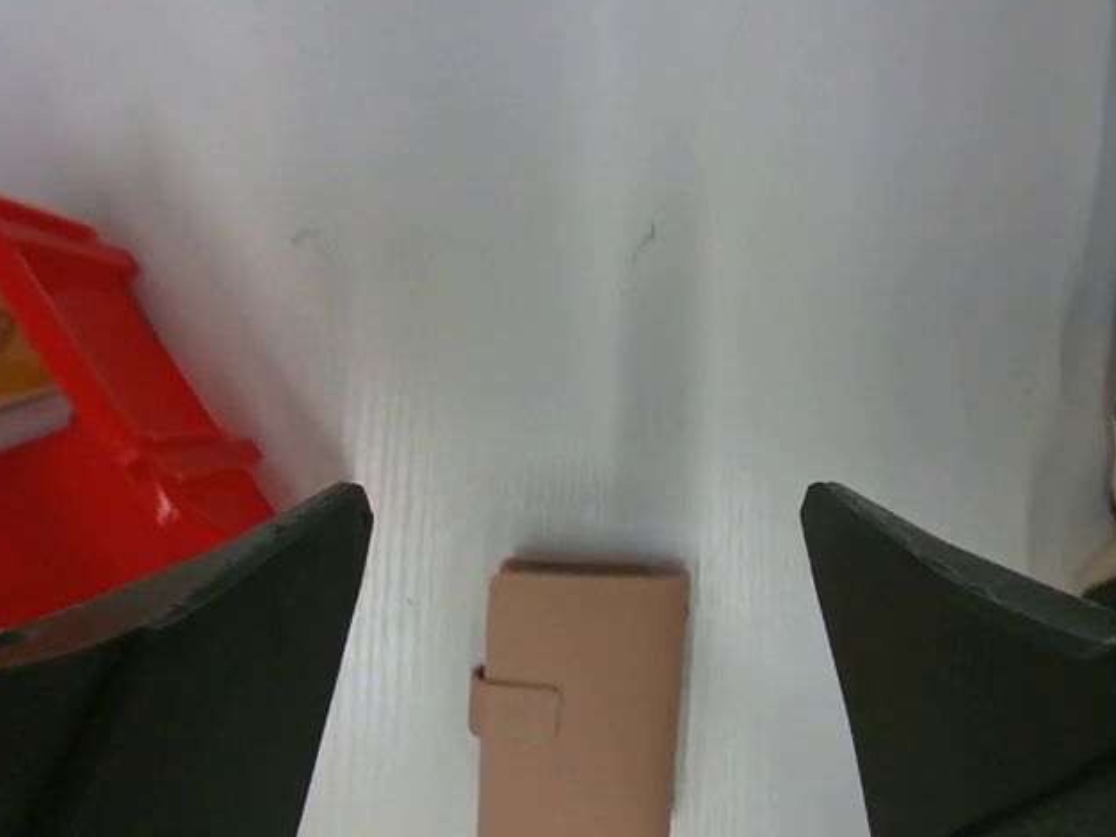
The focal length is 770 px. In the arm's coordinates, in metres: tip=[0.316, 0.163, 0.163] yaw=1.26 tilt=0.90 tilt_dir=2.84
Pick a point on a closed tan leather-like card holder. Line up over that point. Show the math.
Closed tan leather-like card holder: pixel (584, 695)
Where the gripper would land: (591, 460)
Gap right in the picture ≈ -0.002 m
Gap up in the picture ≈ -0.085 m
Picture right, in the arm's axes = (cos(yaw), sin(yaw)) = (cos(1.26), sin(1.26)) = (0.306, 0.952)
Picture up, in the arm's axes = (-sin(yaw), cos(yaw)) = (-0.952, 0.306)
Move = gap right × picture right + gap up × picture up = -0.002 × (0.306, 0.952) + (-0.085) × (-0.952, 0.306) = (0.080, -0.028) m
New position = tip + move = (0.316, 0.163) + (0.080, -0.028) = (0.396, 0.135) m
Length of the move = √(0.080² + (-0.028)²) = 0.085 m
Lined up to begin with (within 0.02 m)? 0.085 ≥ 0.02, so no
